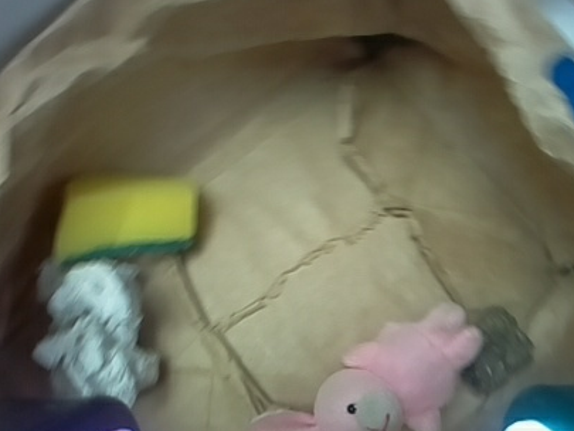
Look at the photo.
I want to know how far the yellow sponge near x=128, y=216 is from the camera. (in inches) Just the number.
8
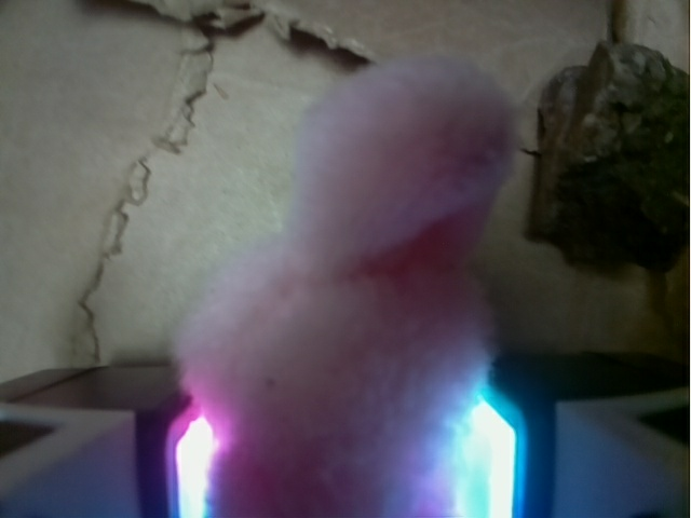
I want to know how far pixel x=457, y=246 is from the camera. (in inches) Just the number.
3
